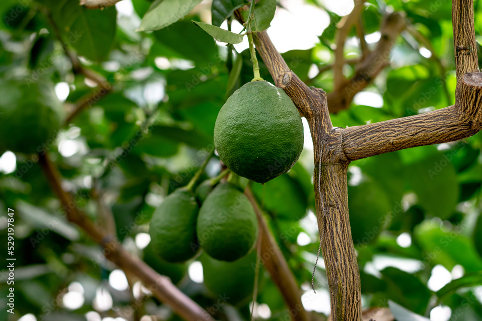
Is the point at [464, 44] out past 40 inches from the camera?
no
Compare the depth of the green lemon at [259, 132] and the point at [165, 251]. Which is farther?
the point at [165, 251]
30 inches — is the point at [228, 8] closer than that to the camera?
yes
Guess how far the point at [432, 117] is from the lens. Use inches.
16.7 inches
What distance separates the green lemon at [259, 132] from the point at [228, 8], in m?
0.135 metres
